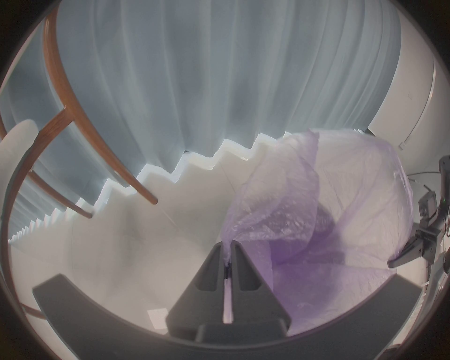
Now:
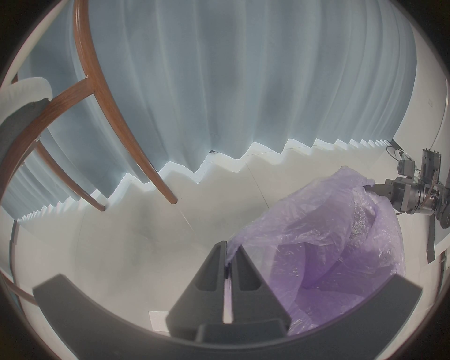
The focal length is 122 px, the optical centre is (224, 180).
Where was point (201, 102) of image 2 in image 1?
[172, 108]
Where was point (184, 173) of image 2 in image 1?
[162, 174]
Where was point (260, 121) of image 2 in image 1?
[229, 120]
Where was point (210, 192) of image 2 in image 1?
[187, 190]
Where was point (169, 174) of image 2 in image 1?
[148, 176]
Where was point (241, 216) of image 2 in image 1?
[216, 209]
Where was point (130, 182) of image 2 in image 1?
[112, 187]
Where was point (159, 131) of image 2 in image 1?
[135, 137]
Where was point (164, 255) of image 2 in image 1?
[152, 251]
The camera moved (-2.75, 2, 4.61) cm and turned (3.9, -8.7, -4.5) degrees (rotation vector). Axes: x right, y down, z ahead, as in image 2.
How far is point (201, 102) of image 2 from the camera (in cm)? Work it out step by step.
Match in image 1: (172, 108)
Lens distortion: too large to triangulate
Depth by eye ≈ 34.2 cm
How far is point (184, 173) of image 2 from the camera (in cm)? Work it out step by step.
Match in image 1: (162, 174)
Lens distortion: too large to triangulate
Depth by eye ≈ 49.6 cm
